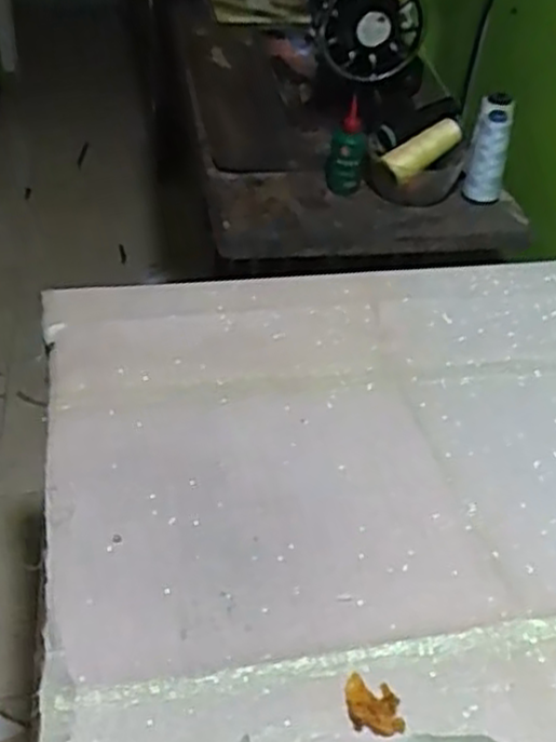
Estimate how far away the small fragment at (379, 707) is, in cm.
53.7
